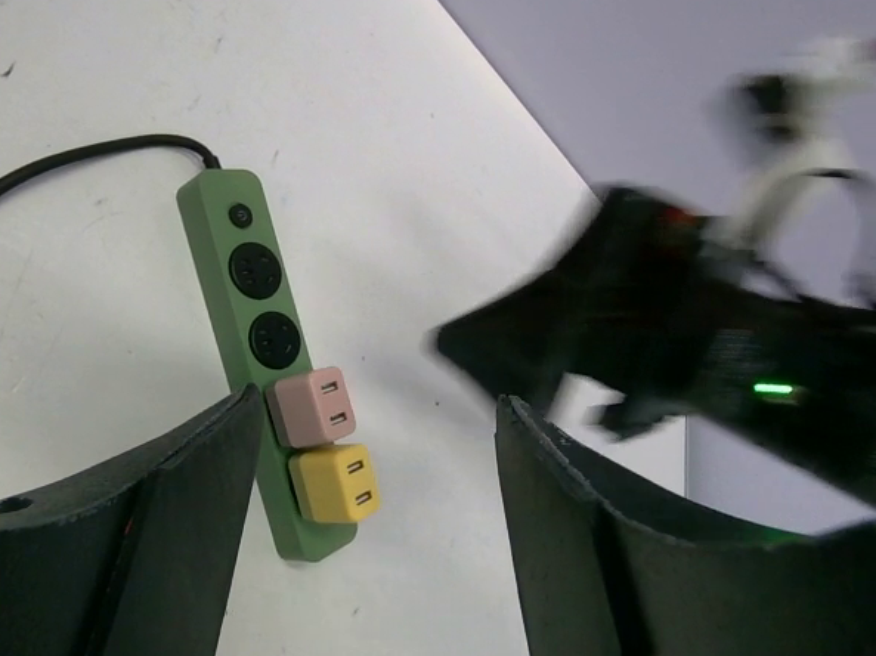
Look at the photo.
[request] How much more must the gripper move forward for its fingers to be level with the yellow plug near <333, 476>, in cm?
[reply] about 6.0 cm
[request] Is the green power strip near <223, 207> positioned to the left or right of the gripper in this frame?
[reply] left
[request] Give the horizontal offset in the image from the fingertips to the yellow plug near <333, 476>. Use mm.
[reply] left by 32 mm
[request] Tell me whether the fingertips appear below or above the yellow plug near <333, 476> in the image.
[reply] above
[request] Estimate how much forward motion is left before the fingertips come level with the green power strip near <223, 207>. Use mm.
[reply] about 202 mm
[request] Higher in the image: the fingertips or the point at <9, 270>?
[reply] the point at <9, 270>
